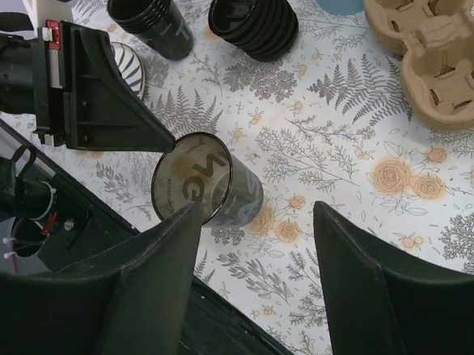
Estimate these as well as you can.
Does the end effector need a leftward or rightward shift to align with the cup near 200,171?
left

How far forward until the jaws are level with the cup near 200,171?
12.8 centimeters

